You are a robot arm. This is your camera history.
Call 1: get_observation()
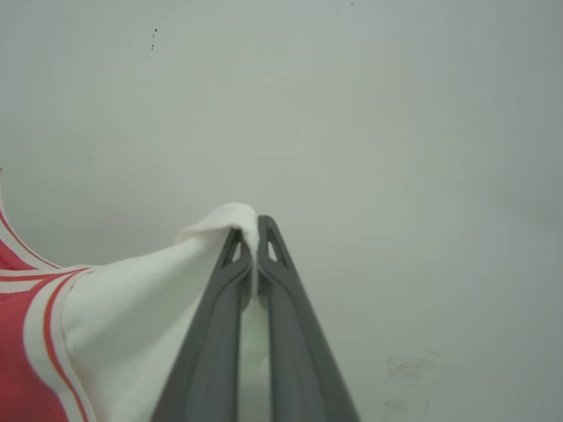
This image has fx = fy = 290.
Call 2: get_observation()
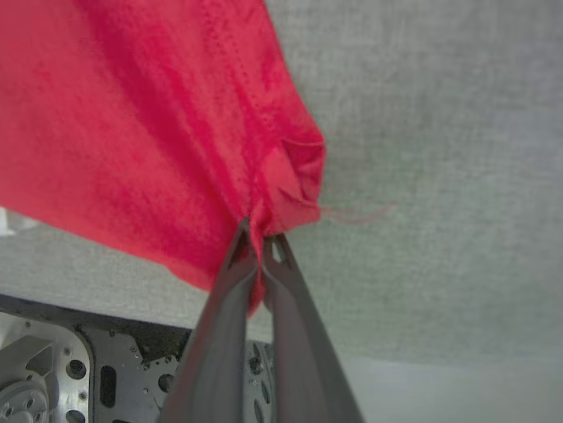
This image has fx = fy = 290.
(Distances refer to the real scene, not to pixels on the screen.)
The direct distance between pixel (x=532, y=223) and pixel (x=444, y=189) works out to 3.6 centimetres.
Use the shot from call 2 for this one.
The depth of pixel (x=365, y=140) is 10.5 centimetres.
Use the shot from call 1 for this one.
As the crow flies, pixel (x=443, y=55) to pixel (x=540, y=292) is 39.9 centimetres.
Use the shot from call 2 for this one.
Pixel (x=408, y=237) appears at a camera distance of 11.6 centimetres.
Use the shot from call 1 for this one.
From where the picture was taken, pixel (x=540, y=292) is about 47.8 centimetres away.
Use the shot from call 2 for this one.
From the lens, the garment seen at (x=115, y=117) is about 10.4 centimetres away.
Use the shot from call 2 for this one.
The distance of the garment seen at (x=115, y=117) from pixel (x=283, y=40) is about 6.9 centimetres.
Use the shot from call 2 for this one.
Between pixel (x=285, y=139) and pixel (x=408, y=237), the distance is 6.2 centimetres.
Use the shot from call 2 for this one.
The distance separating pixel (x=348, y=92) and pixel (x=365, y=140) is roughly 1.8 centimetres.
